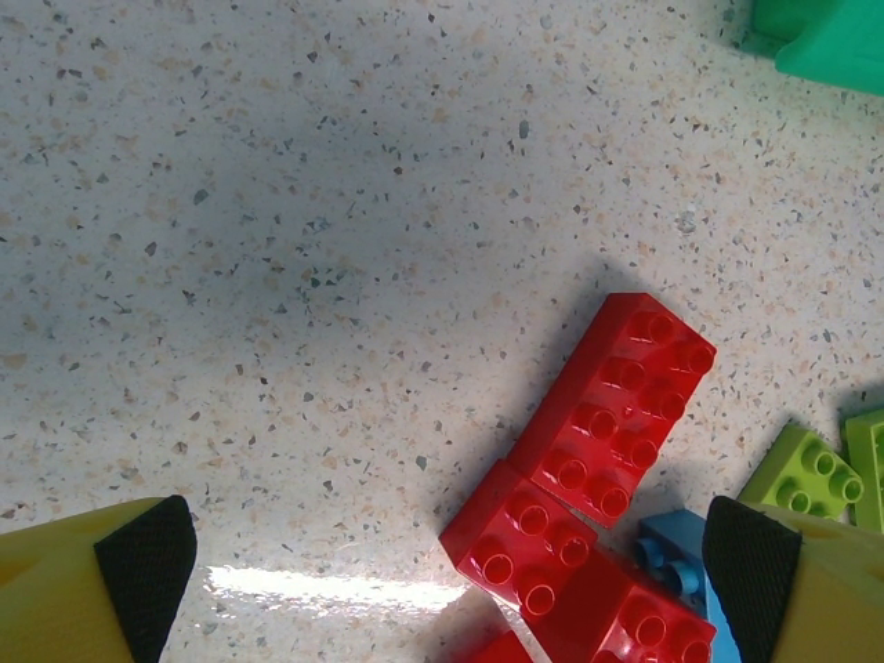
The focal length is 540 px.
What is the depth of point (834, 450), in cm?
19.9
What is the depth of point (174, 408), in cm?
14.4
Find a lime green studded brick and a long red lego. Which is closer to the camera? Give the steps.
Lime green studded brick: pixel (803, 477), depth ≈ 18.4 cm
Long red lego: pixel (602, 421), depth ≈ 15.2 cm
Compare the depths: 15.2 < 18.4
Answer: long red lego
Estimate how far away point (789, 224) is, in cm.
18.9
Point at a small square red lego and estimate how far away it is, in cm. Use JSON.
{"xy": [612, 615], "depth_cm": 13.7}
